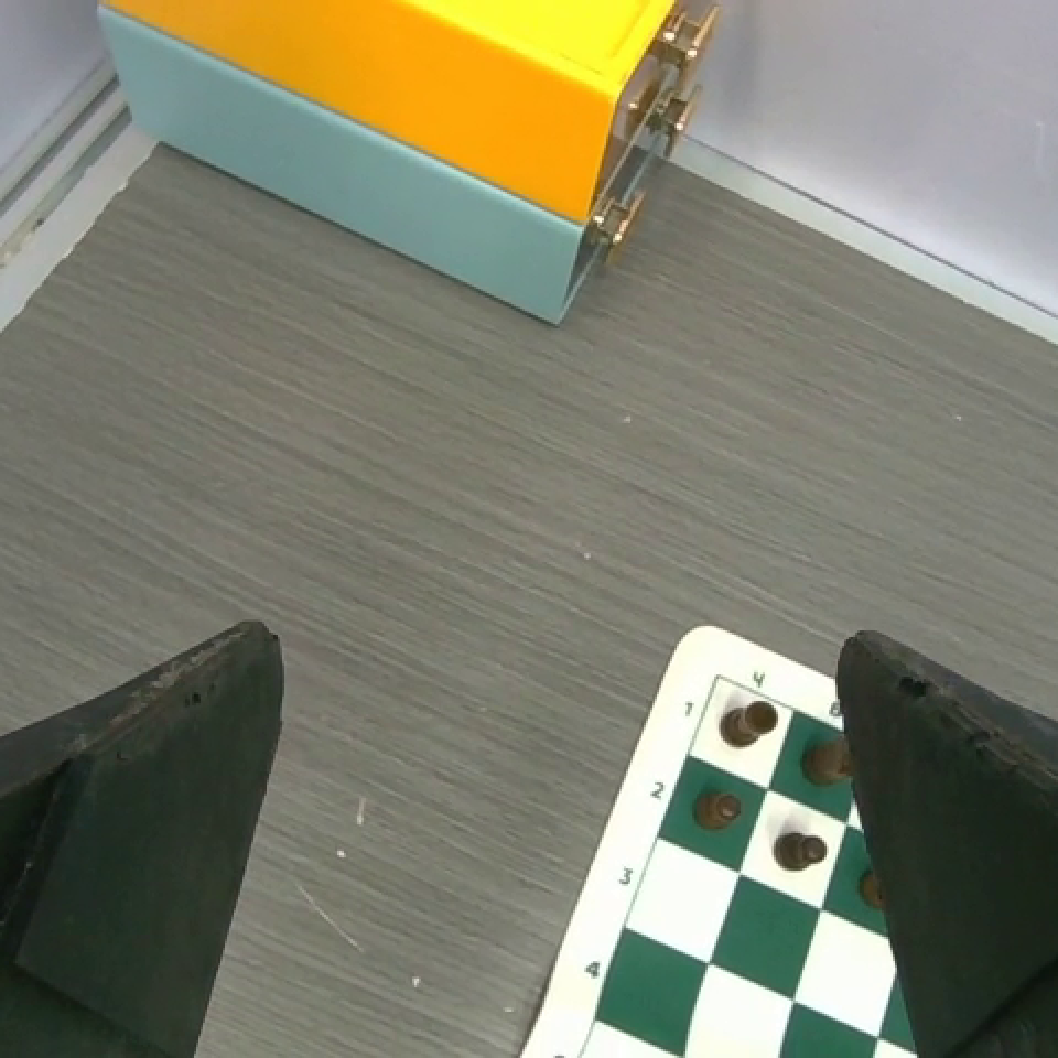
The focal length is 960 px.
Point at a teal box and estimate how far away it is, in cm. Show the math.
Location: (239, 122)
Opposite edges: (118, 68), (580, 281)
Apparent size = √((580 - 118)² + (281 - 68)²) = 509 px
True size ≈ 23.1 cm
Distance from the camera = focal length · true size / apparent size = 960 · 23.1 / 509 = 43.6 cm
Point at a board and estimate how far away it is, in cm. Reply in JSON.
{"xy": [726, 948], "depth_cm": 37.9}
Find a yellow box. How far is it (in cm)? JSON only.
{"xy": [492, 82], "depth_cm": 35.0}
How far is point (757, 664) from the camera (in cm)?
42.2
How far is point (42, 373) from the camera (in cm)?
42.1
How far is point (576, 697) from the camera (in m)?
0.406
